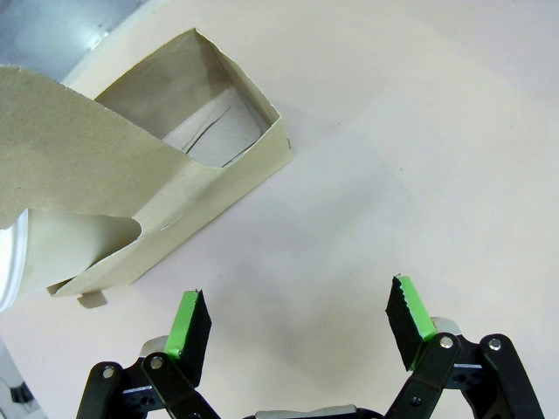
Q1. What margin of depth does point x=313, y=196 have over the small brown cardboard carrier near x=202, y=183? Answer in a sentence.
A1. With the small brown cardboard carrier near x=202, y=183 set to zero depth, point x=313, y=196 sits at 6.1 cm.

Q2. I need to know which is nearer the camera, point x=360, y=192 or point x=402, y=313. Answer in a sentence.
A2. In this photo, of point x=360, y=192 and point x=402, y=313, the one closer to the camera is point x=402, y=313.

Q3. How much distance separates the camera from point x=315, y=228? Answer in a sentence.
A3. From the lens, point x=315, y=228 is about 23.6 cm away.

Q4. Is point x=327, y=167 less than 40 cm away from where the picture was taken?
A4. yes

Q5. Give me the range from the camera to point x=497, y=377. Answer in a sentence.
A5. The range from the camera to point x=497, y=377 is 6.7 cm.

